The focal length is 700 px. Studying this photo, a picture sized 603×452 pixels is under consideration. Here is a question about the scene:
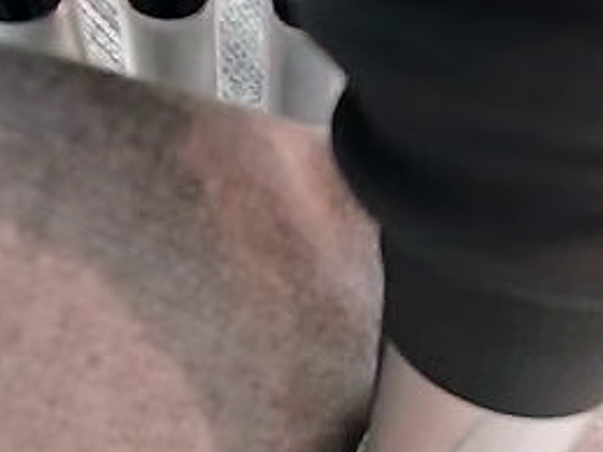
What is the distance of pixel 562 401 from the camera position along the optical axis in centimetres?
6.7

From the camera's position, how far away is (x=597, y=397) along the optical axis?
6.8 centimetres

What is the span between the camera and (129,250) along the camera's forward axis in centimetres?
9.4

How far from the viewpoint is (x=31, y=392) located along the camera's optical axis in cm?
8.6

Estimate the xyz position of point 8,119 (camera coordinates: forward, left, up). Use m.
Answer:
(0.093, 0.037, 0.013)

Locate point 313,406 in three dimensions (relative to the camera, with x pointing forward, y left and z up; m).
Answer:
(0.094, -0.001, -0.025)

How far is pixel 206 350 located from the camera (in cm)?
9.2

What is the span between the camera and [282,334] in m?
0.094

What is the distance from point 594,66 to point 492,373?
3.0 cm

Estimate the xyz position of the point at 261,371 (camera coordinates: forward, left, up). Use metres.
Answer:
(0.093, 0.005, -0.020)

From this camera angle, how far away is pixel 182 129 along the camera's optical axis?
0.319 ft

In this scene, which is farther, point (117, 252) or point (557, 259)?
point (117, 252)

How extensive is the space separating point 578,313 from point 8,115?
73mm

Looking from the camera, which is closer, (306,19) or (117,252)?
(306,19)

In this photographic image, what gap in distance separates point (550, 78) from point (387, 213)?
0.058 feet

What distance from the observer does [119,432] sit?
8.9cm

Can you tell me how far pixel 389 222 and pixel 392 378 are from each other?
2.2 centimetres

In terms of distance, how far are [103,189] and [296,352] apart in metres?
0.034

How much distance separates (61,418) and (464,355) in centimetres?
5.2

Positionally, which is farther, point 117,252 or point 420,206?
point 117,252

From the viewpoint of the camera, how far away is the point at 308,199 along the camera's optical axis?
0.098 metres
